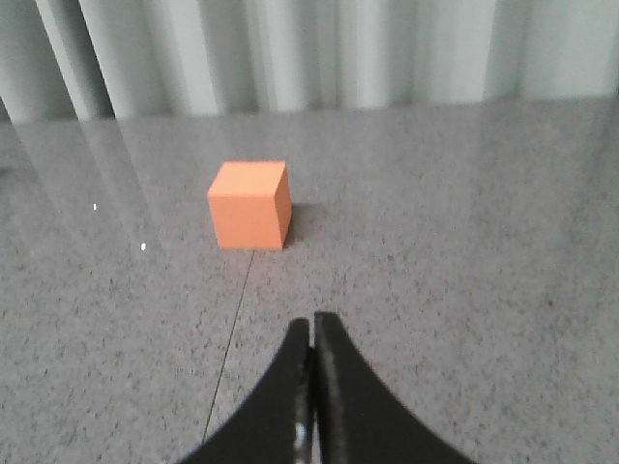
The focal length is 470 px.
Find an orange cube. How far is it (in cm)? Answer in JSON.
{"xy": [250, 202], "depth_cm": 41.2}
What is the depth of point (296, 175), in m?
0.553
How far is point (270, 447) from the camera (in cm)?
6.5
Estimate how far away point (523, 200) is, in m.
0.476
